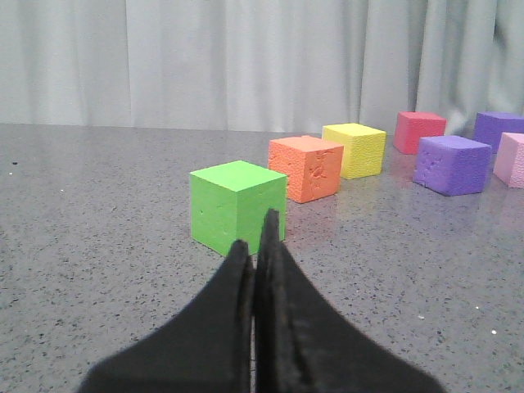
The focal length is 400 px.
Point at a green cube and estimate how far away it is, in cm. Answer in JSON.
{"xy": [233, 194], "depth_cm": 30.6}
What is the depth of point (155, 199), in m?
0.44
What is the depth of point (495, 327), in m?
0.26
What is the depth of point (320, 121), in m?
0.80
